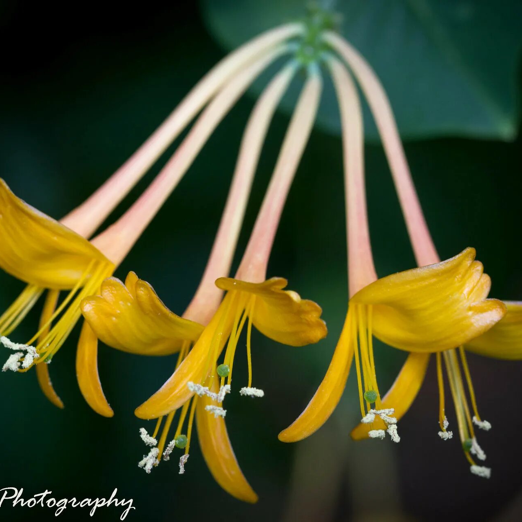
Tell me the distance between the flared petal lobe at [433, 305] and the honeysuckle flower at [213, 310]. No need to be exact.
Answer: ~3 cm
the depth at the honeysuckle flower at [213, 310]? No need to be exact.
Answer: ~10 cm
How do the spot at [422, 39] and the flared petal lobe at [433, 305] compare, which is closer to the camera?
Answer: the flared petal lobe at [433, 305]
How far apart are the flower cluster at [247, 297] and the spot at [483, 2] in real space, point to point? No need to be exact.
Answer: ~7 cm
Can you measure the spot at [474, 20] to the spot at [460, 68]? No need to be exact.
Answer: ~1 cm
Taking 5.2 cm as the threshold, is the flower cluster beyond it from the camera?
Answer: yes
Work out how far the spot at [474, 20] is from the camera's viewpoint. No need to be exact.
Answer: ~13 cm
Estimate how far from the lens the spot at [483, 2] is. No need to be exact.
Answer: ~13 cm
